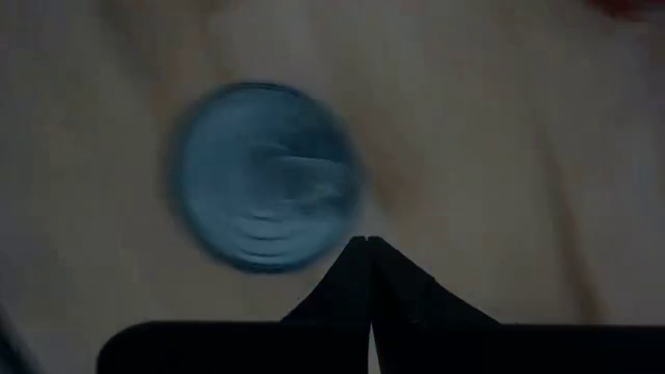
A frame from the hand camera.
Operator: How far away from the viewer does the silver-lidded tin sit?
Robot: It's 14.8 centimeters away.
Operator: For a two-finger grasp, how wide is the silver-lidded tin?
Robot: It's about 8.2 centimeters across.
